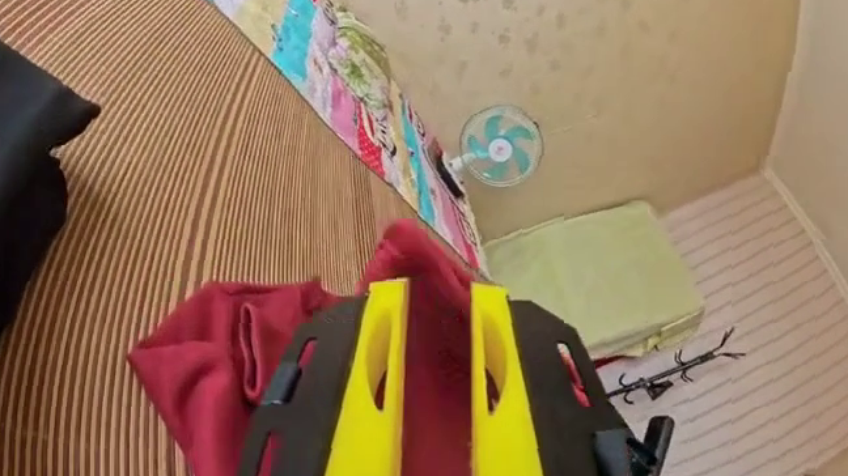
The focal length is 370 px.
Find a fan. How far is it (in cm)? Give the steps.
Position in the image: (497, 144)
Edge pixels: (462, 129), (537, 165)
Apparent span = √((537 − 462)² + (165 − 129)²) = 83 px
True span ≈ 45.1 cm
Depth = focal length × true span ÷ apparent span = 370 × 45.1 ÷ 83 = 201.0 cm
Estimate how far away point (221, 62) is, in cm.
57.3
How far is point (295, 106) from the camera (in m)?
0.792
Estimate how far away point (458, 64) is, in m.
1.733
